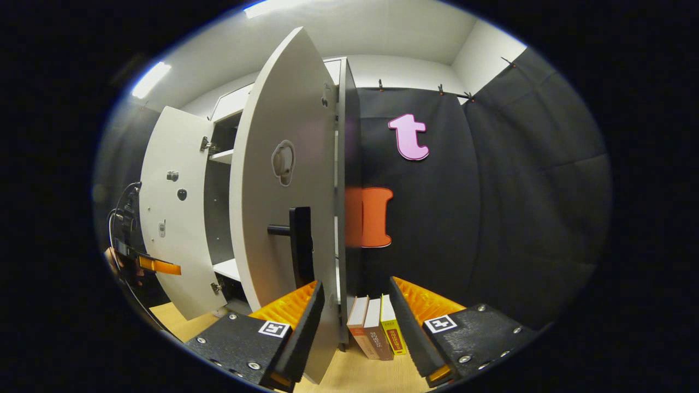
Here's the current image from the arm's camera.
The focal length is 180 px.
The z-distance from the camera to the point at column 237, row 224 is 3.9 inches.
The estimated depth of the point at column 397, row 168 from the camera is 25.0 inches.
The point at column 275, row 142 has a depth from the camera of 5.2 inches.
Measured from the camera, the point at column 284, row 189 is 6.0 inches away.
The camera is separated from the point at column 489, row 225 by 19.8 inches.
